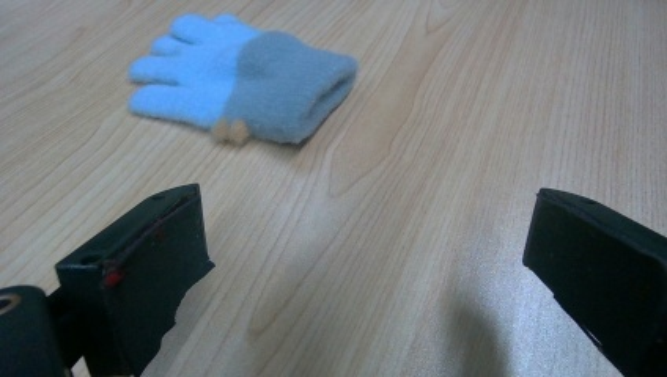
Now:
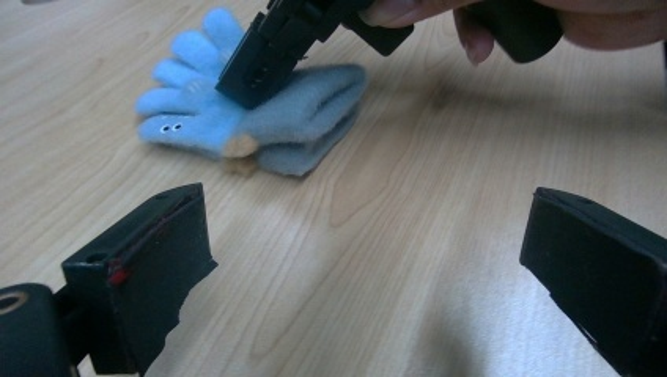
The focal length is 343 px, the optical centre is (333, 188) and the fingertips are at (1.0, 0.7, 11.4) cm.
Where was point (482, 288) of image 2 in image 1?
[490, 257]
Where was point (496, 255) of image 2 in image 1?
[504, 222]
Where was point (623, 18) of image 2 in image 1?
out of view
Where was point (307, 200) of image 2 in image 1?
[305, 169]
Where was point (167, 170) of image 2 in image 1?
[156, 142]
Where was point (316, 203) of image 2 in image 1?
[314, 172]
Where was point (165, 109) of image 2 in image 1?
[154, 89]
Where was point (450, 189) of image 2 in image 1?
[455, 156]
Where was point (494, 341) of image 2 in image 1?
[503, 310]
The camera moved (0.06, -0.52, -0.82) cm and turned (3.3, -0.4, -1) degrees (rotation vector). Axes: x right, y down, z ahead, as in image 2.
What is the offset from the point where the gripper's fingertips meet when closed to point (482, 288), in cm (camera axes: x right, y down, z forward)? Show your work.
Match in image 1: (490, 257)
Lens distortion: small
Without the rotation = (490, 257) rotated by (-3.3, 0.4, 1) degrees = (494, 281)
Disparity in x = 494 − 482 = 12 px
Pixels from centre = 494 − 333 = 161 px
Depth = (focal length × move right − pixels from centre × move ahead) ÷ disparity = (343 × 0.06 − 161 × (-0.82)) ÷ 12 = (20.58 − (-132.02)) ÷ 12 = 152.6 ÷ 12 = 12.7 cm
Right of the camera = (x − centre x) × depth ÷ focal length = (482 − 333) × 12.7 ÷ 343 = 5.5 cm
Down from the camera = (y − centre y) × depth ÷ focal length = (288 − 188) × 12.7 ÷ 343 = 3.7 cm
Offset = (right, down, depth) − fingertips = (5.5, 3.7, 12.7) − (1.0, 0.7, 11.4) = (4.5, 3.0, 1.3) cm
If I closed now, would that point be between the fingertips? no
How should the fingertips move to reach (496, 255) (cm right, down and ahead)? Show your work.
Match in image 1: (504, 222)
Lens distortion: small
Without the rotation = (504, 222) rotated by (-3.3, 0.4, 1) degrees = (508, 245)
Disparity in x = 508 − 496 = 12 px
Pixels from centre = 508 − 333 = 175 px
Depth = (focal length × move right − pixels from centre × move ahead) ÷ disparity = (343 × 0.06 − 175 × (-0.82)) ÷ 12 = (20.58 − (-143.5)) ÷ 12 = 164.08 ÷ 12 = 13.7 cm
Right of the camera = (x − centre x) × depth ÷ focal length = (496 − 333) × 13.7 ÷ 343 = 6.5 cm
Down from the camera = (y − centre y) × depth ÷ focal length = (255 − 188) × 13.7 ÷ 343 = 2.7 cm
Offset = (right, down, depth) − fingertips = (6.5, 2.7, 13.7) − (1.0, 0.7, 11.4) = (5.5, 2.0, 2.3) cm
If I closed now, would that point be between the fingertips? no
